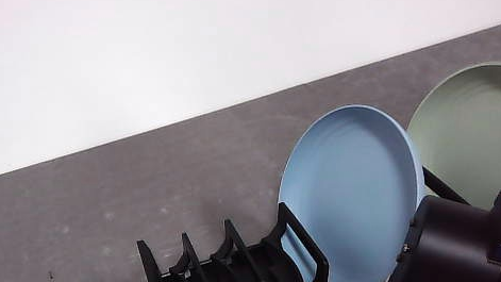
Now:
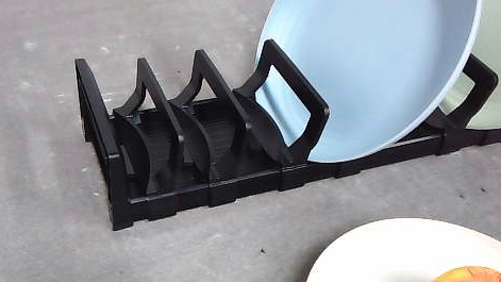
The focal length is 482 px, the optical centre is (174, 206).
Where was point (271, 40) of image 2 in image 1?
[283, 204]
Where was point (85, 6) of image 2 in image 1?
[148, 175]
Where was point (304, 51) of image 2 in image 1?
[313, 205]
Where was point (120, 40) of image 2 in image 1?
[176, 201]
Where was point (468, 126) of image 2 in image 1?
hidden
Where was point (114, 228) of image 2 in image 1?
out of view
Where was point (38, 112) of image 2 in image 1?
[116, 273]
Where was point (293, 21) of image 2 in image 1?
[301, 183]
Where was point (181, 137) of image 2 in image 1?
out of view
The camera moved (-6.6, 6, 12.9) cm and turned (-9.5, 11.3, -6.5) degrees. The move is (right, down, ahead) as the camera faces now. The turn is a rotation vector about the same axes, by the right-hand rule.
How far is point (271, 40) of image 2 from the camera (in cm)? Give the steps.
In image 1: (283, 204)
Lens distortion: small
Corrected for the turn = (283, 204) rotated by (9.5, -11.3, 6.5) degrees = (191, 131)
Disparity in y = 131 - 40 = 91 px
Pixels from centre = 131 - 206 = -75 px
Depth = (focal length * move down - pixels from centre * move ahead) / disparity = (482 * 6 - (-75) * 12.9) / 91 = (2892 - (-967.5)) / 91 = 3859.5 / 91 = 42.4 cm
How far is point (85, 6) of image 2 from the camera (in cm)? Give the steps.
In image 1: (148, 175)
Lens distortion: small
Corrected for the turn = (148, 175) rotated by (9.5, -11.3, 6.5) degrees = (57, 82)
Disparity in y = 82 - 6 = 76 px
Pixels from centre = 82 - 206 = -124 px
Depth = (focal length * move down - pixels from centre * move ahead) / disparity = (482 * 6 - (-124) * 12.9) / 76 = (2892 - (-1599.6)) / 76 = 4491.6 / 76 = 59.1 cm
